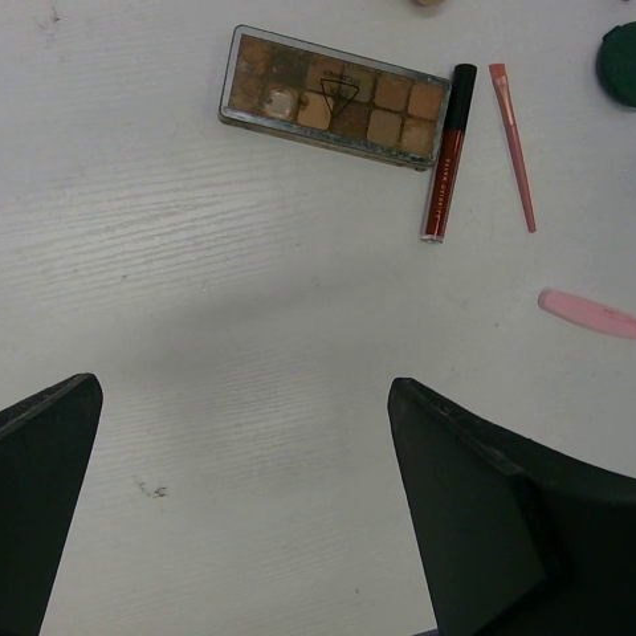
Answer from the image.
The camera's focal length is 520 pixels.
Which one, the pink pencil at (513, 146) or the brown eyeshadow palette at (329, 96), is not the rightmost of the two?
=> the brown eyeshadow palette
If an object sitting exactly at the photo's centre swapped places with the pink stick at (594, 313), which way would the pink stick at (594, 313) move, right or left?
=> left
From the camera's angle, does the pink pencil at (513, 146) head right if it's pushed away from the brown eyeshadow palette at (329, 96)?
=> yes
